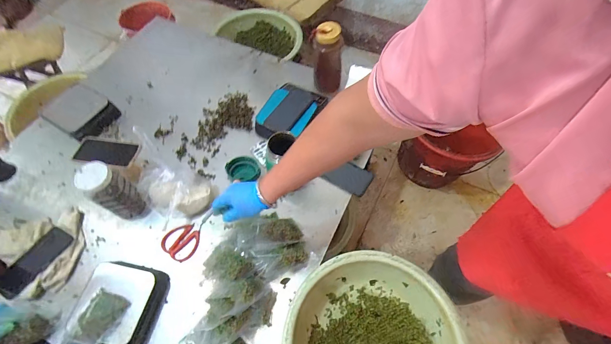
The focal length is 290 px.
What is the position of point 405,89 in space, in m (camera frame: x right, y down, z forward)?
(0.093, -0.077, 0.272)

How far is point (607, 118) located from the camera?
0.18m

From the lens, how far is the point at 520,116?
0.22m

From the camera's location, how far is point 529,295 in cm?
53.4

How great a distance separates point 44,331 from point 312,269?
0.58 metres

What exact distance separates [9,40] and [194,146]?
40.49 inches

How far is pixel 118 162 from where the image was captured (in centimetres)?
79.2

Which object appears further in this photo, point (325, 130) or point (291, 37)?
point (291, 37)

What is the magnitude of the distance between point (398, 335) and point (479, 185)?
85.4 centimetres

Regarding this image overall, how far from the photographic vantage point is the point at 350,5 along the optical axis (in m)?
1.58

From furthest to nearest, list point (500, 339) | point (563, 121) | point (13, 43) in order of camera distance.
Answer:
point (13, 43) → point (500, 339) → point (563, 121)

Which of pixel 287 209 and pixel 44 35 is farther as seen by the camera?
pixel 44 35

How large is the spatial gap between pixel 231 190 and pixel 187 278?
29.8cm

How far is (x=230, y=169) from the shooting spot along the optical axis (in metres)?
0.79

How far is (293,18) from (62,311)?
1310 millimetres

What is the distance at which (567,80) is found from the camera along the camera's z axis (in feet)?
0.59

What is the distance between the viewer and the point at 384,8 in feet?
5.08

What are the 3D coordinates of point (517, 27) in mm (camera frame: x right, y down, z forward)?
(130, -89, 179)

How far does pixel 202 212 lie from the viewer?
29.86 inches

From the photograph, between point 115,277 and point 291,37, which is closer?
point 115,277

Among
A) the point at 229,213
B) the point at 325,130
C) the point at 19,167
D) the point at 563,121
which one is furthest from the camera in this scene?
the point at 19,167

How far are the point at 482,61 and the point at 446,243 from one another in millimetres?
1110

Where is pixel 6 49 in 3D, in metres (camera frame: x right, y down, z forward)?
(-1.181, -0.484, 1.155)
